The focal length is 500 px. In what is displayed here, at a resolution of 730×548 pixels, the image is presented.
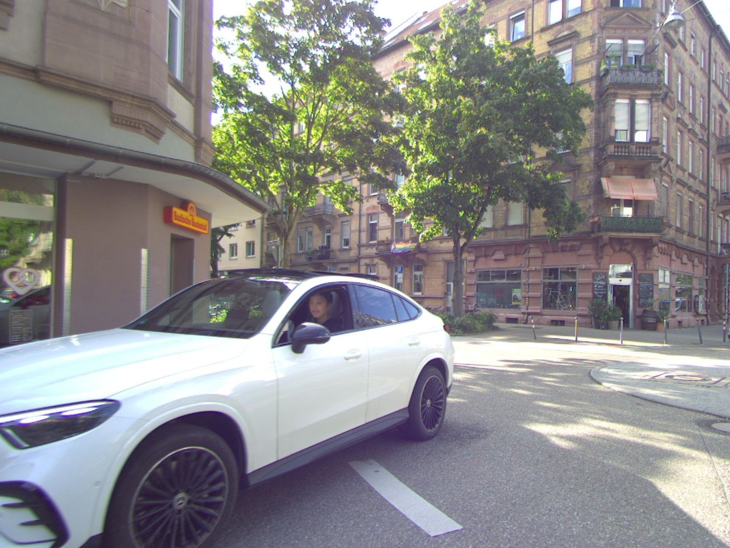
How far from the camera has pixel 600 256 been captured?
78.7ft

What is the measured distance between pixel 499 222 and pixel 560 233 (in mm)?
4135

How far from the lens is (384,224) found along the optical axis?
35652 mm

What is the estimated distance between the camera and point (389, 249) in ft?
111

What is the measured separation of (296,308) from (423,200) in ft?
72.0

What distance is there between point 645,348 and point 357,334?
1291 cm

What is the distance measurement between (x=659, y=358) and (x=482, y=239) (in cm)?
1872

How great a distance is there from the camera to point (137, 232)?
798 centimetres

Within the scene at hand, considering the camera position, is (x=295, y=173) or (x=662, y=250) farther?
(x=662, y=250)

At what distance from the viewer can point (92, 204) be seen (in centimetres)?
762

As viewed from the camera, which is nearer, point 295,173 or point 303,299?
point 303,299

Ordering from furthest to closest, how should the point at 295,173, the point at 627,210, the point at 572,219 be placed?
the point at 627,210 > the point at 572,219 > the point at 295,173

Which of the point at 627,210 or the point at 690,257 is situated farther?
the point at 690,257

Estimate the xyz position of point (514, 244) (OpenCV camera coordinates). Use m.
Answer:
(8.42, -1.59, 27.39)

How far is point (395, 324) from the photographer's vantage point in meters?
4.69

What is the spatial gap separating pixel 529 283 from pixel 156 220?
21856 millimetres

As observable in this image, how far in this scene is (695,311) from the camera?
1168 inches

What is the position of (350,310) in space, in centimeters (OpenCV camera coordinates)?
(-12, 31, 442)

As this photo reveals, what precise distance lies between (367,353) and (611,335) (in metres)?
17.6

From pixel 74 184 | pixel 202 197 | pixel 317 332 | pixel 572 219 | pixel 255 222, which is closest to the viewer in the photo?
pixel 317 332

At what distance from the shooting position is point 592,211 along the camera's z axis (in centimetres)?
2404

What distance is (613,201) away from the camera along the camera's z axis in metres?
24.7

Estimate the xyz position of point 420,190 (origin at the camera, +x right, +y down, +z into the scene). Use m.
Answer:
(2.56, -3.65, 22.55)
